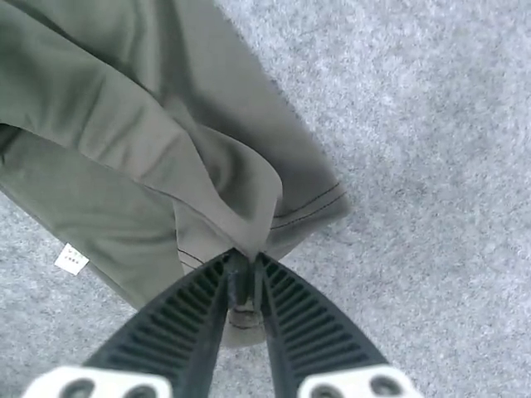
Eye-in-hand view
Does the label fit in 3cm of space side to side? Return a boolean.
=> true
In terms of distance to the camera, which is greater: the olive shirt or the label?
=> the label
